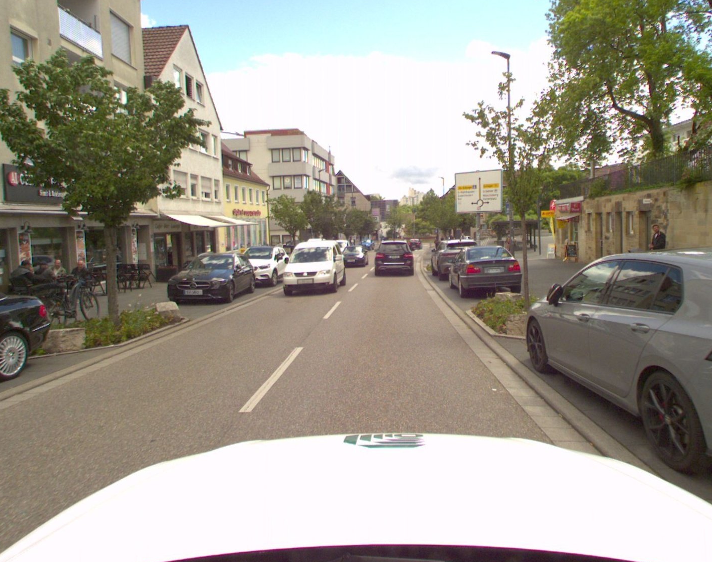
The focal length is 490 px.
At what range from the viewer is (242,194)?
4608 centimetres

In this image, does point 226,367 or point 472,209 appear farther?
point 472,209

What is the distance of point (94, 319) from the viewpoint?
34.6ft

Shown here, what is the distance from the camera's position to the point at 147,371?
6737 mm

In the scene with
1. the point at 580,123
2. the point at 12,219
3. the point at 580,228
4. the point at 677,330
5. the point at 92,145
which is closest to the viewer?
the point at 677,330

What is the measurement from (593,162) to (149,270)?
70.9 ft

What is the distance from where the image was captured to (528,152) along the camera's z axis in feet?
31.1

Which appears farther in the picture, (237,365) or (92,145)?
(92,145)

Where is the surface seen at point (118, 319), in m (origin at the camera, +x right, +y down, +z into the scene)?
(-4.83, 0.76, 10.22)

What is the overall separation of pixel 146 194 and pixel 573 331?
7930 mm

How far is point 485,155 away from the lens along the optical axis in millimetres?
9541

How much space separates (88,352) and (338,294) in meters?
8.42

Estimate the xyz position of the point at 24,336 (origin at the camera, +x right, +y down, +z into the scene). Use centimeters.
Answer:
(-449, 73, 689)

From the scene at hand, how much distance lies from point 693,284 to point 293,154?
64.9m

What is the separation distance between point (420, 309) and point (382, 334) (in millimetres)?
3399

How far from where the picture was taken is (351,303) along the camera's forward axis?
13181 mm

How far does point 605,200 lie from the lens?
68.4 feet

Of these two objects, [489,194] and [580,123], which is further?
[489,194]

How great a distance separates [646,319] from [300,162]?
6412 centimetres

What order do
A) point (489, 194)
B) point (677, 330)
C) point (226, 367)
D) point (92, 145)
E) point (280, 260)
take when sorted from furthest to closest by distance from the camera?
point (489, 194) > point (280, 260) > point (92, 145) > point (226, 367) > point (677, 330)

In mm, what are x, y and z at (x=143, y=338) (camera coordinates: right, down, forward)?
(-3890, 1022, 9210)

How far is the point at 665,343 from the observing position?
325 cm

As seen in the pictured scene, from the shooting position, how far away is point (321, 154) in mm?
74395
